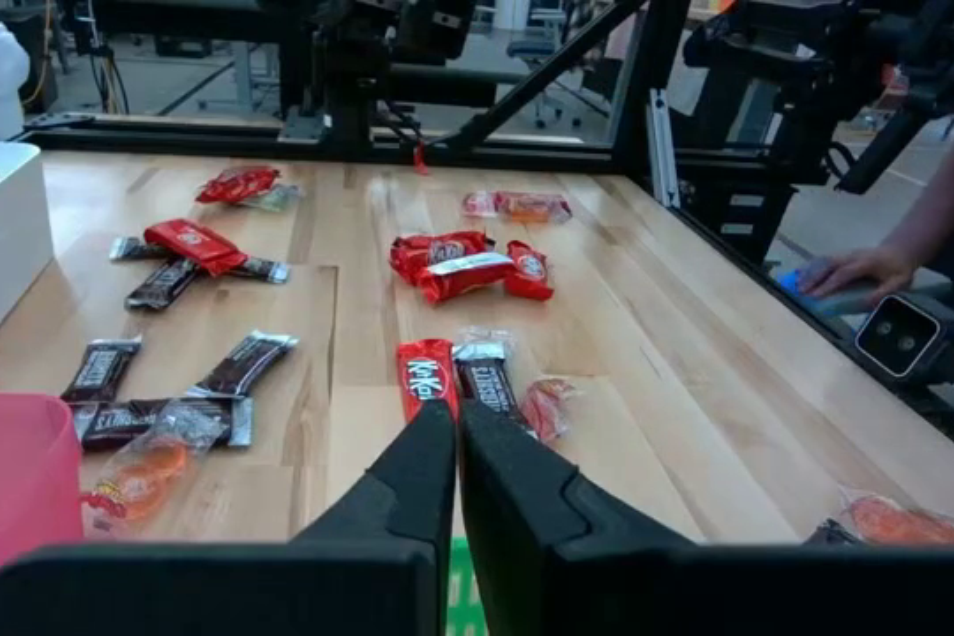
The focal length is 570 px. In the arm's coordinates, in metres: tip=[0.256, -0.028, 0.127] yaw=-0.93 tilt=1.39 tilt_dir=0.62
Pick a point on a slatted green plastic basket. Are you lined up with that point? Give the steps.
Slatted green plastic basket: pixel (463, 601)
Spot straight below the gripper: below the picture
Offset right in the picture ~ 0.024 m
Offset up in the picture ~ 0.053 m
Picture right, in the arm's axes = (cos(yaw), sin(yaw)) = (cos(-0.93), sin(-0.93)) = (0.598, -0.802)
Picture up, in the arm's axes = (-sin(yaw), cos(yaw)) = (0.802, 0.598)
Move = offset right * picture right + offset up * picture up = 0.024 * (0.598, -0.802) + 0.053 * (0.802, 0.598) = (0.057, 0.012) m
Goal = tip + move = (0.256, -0.028) + (0.057, 0.012) = (0.313, -0.016) m
Distance to move = sqrt(0.057**2 + 0.012**2) = 0.058 m
Lined up (within 0.02 m)? 0.058 >= 0.02, so no
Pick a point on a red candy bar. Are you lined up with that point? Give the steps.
Red candy bar: pixel (428, 382)
Spot straight below the gripper: below the picture
Offset right in the picture ~ 0.012 m
Offset up in the picture ~ 0.177 m
Picture right, in the arm's axes = (cos(yaw), sin(yaw)) = (cos(-0.93), sin(-0.93)) = (0.598, -0.802)
Picture up, in the arm's axes = (-sin(yaw), cos(yaw)) = (0.802, 0.598)
Move = offset right * picture right + offset up * picture up = 0.012 * (0.598, -0.802) + 0.177 * (0.802, 0.598) = (0.149, 0.096) m
Goal = tip + move = (0.256, -0.028) + (0.149, 0.096) = (0.405, 0.068) m
Distance to move = sqrt(0.149**2 + 0.096**2) = 0.177 m
Lined up (within 0.02 m)? 0.177 >= 0.02, so no
